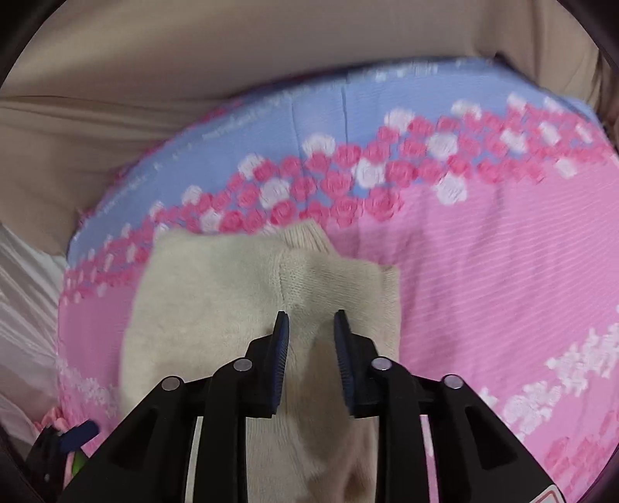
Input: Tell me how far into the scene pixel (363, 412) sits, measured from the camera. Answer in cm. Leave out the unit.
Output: 6
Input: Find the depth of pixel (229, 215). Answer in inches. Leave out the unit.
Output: 11
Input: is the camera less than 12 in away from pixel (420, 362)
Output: Yes
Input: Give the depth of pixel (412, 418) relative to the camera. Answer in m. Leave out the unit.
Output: 0.05
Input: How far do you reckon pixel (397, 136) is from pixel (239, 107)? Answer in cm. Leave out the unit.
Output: 34
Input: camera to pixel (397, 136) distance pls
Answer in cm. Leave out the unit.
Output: 23
